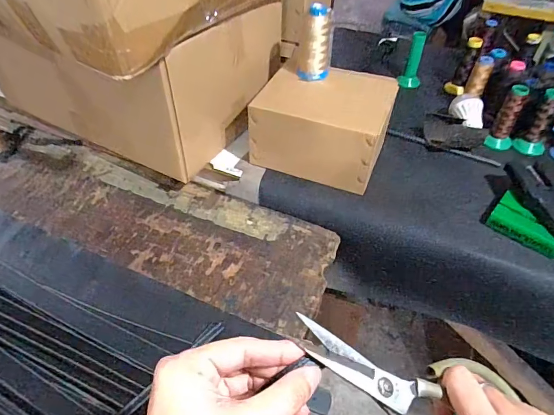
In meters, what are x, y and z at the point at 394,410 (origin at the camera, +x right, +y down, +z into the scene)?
(0.074, 0.128, 0.245)

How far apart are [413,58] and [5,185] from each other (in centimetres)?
100.5

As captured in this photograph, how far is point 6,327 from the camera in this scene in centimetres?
55.1

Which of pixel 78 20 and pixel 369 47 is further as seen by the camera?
pixel 369 47

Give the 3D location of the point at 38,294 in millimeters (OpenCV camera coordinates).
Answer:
(-382, 139, 618)

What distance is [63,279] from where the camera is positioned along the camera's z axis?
0.643 meters

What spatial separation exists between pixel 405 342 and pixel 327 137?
0.983 m

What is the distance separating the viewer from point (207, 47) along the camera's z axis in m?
0.642

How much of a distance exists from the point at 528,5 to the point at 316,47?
6.290 feet

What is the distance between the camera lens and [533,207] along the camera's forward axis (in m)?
0.666

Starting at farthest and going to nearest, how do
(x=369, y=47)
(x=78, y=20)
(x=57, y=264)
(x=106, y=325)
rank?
(x=369, y=47) > (x=57, y=264) > (x=106, y=325) > (x=78, y=20)

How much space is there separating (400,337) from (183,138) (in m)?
1.077

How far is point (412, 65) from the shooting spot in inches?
40.30

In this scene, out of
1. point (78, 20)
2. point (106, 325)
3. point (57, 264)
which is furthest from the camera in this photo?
point (57, 264)

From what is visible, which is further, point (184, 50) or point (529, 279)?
point (529, 279)

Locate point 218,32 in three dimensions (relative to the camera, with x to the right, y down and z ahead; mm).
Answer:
(-98, -294, 653)

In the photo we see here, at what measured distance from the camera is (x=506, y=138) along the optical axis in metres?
0.844

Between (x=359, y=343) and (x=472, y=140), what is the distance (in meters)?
0.853

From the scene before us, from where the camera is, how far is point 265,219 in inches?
29.06

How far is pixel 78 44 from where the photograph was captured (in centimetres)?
51.1

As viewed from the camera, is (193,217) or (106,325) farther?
(193,217)

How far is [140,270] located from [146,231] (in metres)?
0.089

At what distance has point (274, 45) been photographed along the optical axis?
0.845 m
